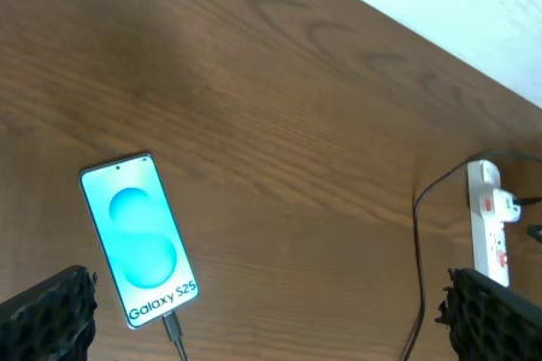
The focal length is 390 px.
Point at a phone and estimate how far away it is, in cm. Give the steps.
Position in the image: (139, 235)
Endpoints: (114, 161), (165, 314)
Size in pixels = √((165 - 114)² + (314 - 161)²) = 161 px
Real size ≈ 14.7 cm
Distance = focal length · real size / size in pixels = 390 · 14.7 / 161 = 35.6 cm
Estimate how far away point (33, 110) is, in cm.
34.2
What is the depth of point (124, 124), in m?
0.382
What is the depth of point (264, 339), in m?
0.405
